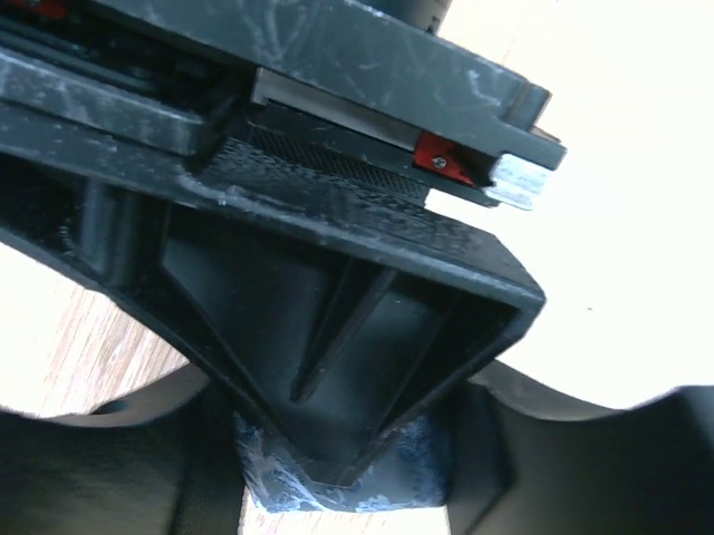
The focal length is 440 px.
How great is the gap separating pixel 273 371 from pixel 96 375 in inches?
4.03

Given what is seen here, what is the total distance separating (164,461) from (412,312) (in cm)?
4.6

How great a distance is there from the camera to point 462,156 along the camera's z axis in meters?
0.070

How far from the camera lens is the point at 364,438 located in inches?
3.94

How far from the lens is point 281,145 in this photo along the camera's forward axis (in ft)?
0.221

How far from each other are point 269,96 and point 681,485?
0.208ft

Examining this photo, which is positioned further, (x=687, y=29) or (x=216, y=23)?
(x=687, y=29)

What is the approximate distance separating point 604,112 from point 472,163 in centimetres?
10.7

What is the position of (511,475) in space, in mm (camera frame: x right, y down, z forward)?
(24, 32, 67)

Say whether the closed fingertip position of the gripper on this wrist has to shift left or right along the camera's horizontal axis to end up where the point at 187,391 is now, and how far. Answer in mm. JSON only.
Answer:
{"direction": "left", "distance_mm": 29}

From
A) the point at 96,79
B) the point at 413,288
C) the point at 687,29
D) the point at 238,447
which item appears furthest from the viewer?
the point at 687,29

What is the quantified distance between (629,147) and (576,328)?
0.063m

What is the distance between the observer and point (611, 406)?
0.157m

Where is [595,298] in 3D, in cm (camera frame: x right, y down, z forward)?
(8.2, 1.0, 15.0)

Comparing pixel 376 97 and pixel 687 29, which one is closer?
pixel 376 97

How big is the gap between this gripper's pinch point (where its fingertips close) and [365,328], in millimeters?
68

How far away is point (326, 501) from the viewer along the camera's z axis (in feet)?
0.374

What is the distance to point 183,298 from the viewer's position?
73mm

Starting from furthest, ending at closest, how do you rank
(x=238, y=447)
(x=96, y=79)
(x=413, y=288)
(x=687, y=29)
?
(x=687, y=29)
(x=238, y=447)
(x=413, y=288)
(x=96, y=79)

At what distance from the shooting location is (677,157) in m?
0.145

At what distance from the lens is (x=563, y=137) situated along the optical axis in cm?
14.4

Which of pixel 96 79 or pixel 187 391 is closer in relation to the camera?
pixel 96 79

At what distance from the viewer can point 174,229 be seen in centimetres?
6.7

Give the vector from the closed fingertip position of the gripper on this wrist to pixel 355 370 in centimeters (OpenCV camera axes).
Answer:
(0.3, 0.2, -6.2)

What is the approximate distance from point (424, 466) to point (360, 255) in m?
0.076

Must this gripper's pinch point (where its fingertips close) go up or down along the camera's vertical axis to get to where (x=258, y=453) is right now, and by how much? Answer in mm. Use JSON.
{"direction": "down", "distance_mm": 28}

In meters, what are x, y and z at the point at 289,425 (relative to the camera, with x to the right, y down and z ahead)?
(-0.015, 0.034, 0.096)
